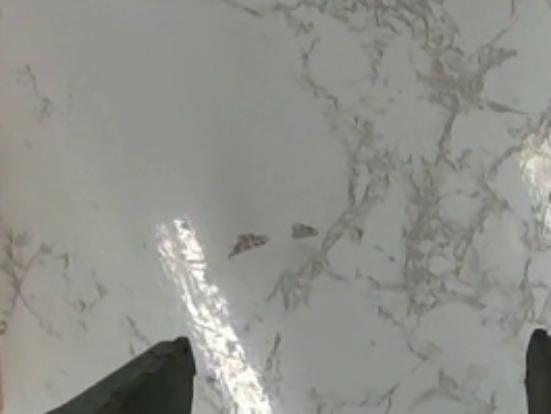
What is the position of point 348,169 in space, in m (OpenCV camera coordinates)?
(0.026, -0.013, 0.286)

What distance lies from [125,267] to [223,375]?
0.170ft

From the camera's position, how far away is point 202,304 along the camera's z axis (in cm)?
29.2

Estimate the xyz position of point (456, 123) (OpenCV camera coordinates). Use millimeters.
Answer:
(64, -29, 284)

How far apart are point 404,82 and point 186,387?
0.167m

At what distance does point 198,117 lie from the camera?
28.5 cm

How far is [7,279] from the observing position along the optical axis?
0.292 meters

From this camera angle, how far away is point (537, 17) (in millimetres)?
280

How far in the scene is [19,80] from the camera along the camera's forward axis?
0.285 metres

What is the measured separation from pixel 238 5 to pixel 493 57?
3.52 inches

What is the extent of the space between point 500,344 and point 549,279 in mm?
30

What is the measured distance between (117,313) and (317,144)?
0.092 metres

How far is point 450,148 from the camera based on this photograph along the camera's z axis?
285 millimetres

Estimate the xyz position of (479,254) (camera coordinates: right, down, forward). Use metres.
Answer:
(0.074, 0.017, 0.289)

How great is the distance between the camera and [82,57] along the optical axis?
0.284m

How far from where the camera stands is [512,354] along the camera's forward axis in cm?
29.3

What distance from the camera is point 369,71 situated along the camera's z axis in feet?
0.928

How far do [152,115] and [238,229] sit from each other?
0.048 metres
